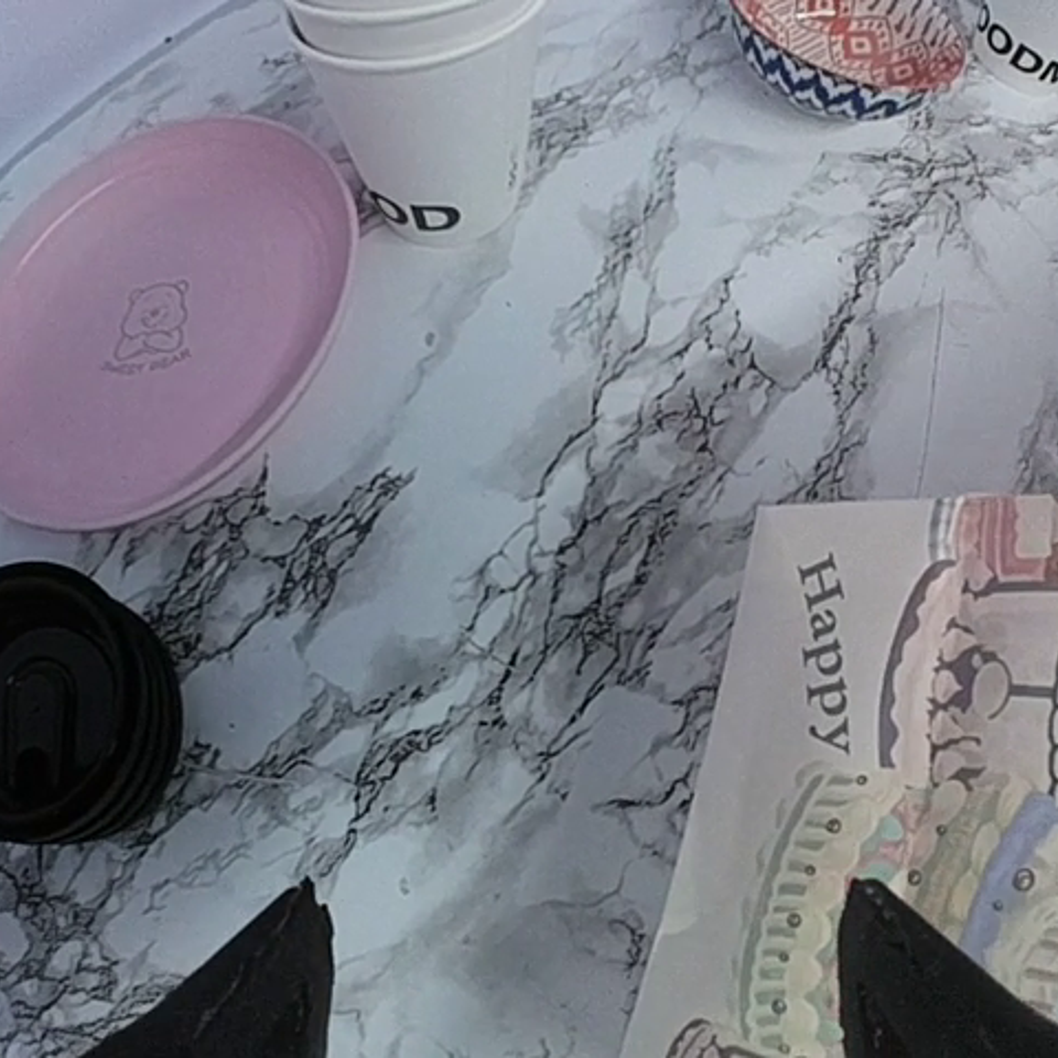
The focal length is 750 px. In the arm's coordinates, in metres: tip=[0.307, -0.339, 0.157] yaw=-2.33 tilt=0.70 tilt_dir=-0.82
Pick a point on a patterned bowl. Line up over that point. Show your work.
Patterned bowl: at (854, 60)
Going straight down, the gripper lands at: (562, 822)
Gap right in the picture ≈ 0.155 m
Gap up in the picture ≈ 0.350 m
Picture right, in the arm's axes = (cos(yaw), sin(yaw)) = (cos(-2.33), sin(-2.33)) = (-0.688, -0.725)
Picture up, in the arm's axes = (-sin(yaw), cos(yaw)) = (0.725, -0.688)
Move = gap right * picture right + gap up * picture up = 0.155 * (-0.688, -0.725) + 0.350 * (0.725, -0.688) = (0.147, -0.353) m
Target = tip + move = (0.307, -0.339) + (0.147, -0.353) = (0.454, -0.692) m
Distance to move = sqrt(0.147^2 + (-0.353)^2) = 0.382 m
Lined up before the move (within 0.02 m)? 0.382 >= 0.02, so no
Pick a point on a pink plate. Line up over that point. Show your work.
Pink plate: at (153, 314)
Going straight down, the gripper lands at: (562, 822)
Gap right in the picture ≈ -0.173 m
Gap up in the picture ≈ 0.196 m
Picture right, in the arm's axes = (cos(yaw), sin(yaw)) = (cos(-2.33), sin(-2.33)) = (-0.688, -0.725)
Picture up, in the arm's axes = (-sin(yaw), cos(yaw)) = (0.725, -0.688)
Move = gap right * picture right + gap up * picture up = -0.173 * (-0.688, -0.725) + 0.196 * (0.725, -0.688) = (0.261, -0.009) m
Target = tip + move = (0.307, -0.339) + (0.261, -0.009) = (0.568, -0.348) m
Distance to move = sqrt(0.261^2 + (-0.009)^2) = 0.261 m
Lined up before the move (within 0.02 m)? 0.261 >= 0.02, so no
